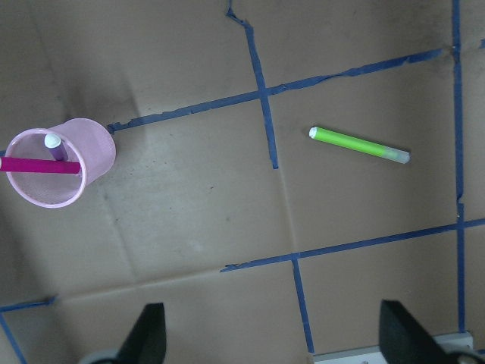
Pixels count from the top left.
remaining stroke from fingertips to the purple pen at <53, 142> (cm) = 23
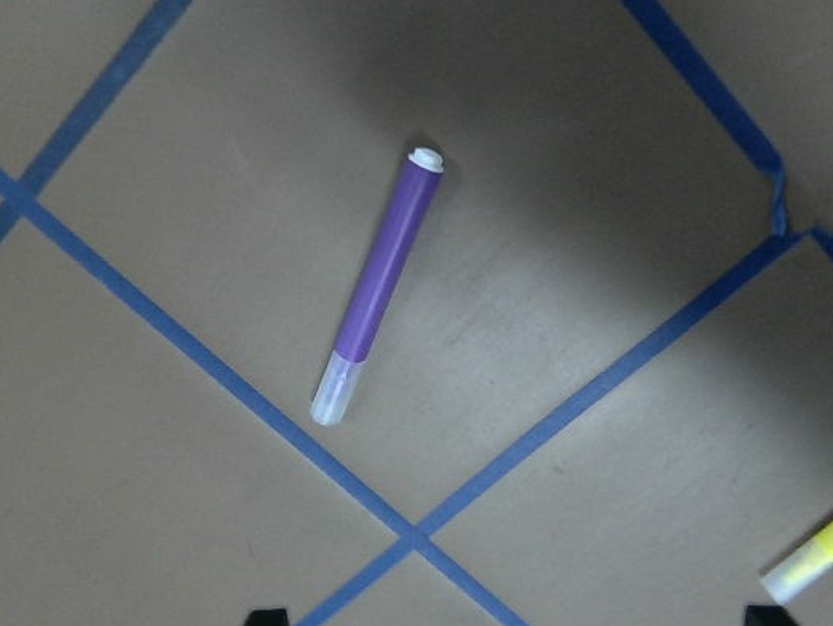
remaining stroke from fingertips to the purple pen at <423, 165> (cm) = 15
